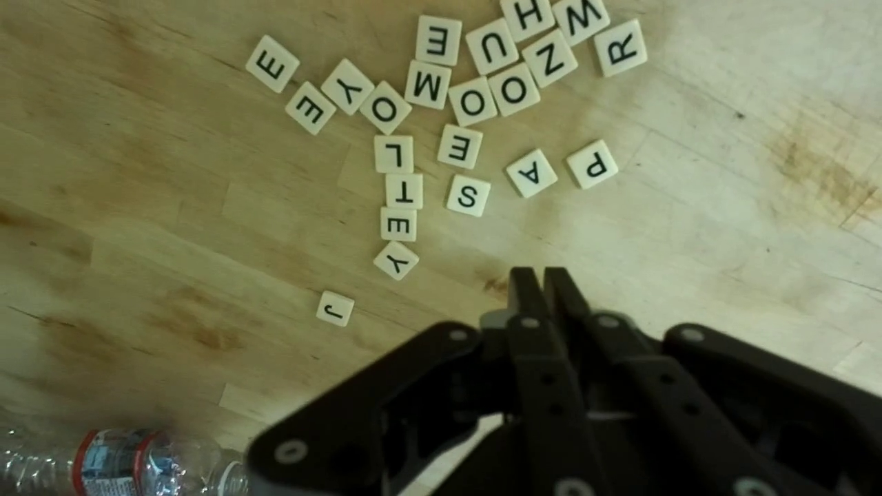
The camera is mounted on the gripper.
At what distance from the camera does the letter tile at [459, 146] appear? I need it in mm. 242 millimetres
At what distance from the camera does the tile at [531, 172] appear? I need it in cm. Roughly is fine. 25 centimetres
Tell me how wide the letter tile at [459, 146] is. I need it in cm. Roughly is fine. 2 centimetres
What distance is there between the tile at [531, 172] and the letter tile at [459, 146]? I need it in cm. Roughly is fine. 4 centimetres
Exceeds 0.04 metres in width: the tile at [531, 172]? nope
